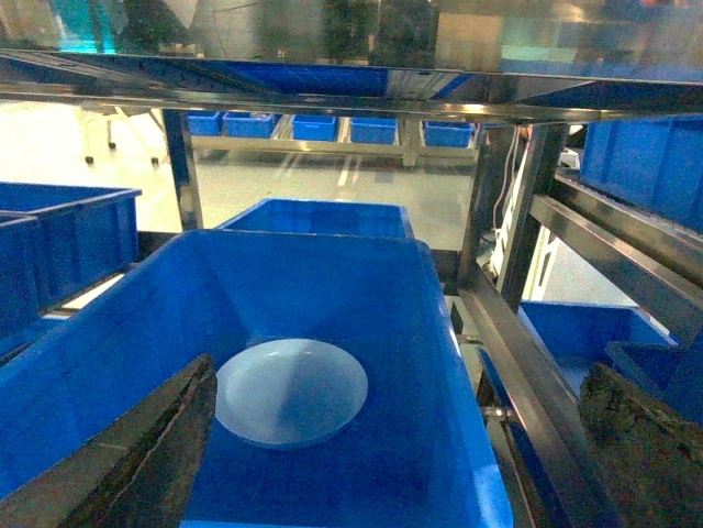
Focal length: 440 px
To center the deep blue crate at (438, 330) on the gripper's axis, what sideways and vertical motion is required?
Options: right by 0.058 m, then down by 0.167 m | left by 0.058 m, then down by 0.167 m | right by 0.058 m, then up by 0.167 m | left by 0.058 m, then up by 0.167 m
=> right by 0.058 m, then down by 0.167 m
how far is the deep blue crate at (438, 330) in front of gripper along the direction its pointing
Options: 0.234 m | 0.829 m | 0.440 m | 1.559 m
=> 0.234 m
